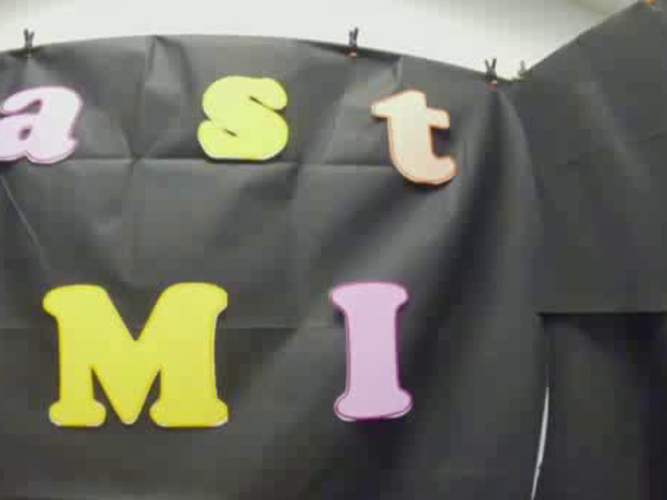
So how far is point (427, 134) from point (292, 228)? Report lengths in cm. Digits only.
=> 42
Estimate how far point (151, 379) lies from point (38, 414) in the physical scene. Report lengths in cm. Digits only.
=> 24
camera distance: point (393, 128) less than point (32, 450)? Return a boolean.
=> false
